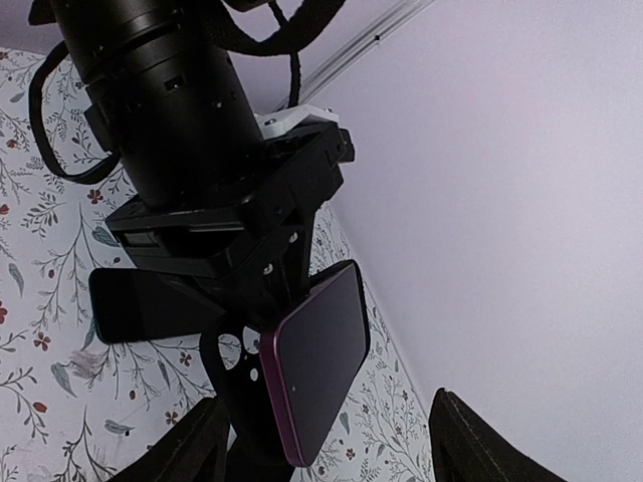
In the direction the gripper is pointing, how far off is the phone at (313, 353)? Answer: Approximately 5.0 cm
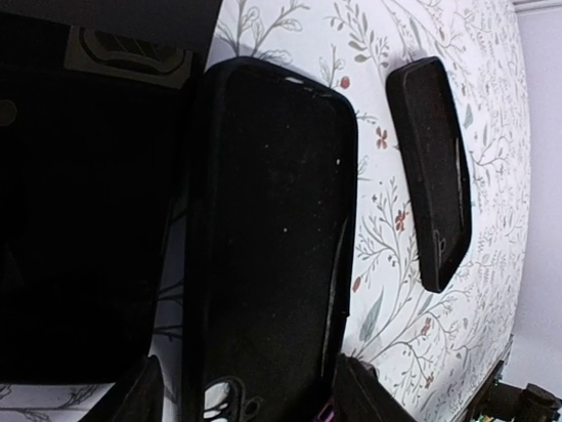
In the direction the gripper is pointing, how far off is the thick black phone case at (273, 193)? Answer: Approximately 4.5 cm
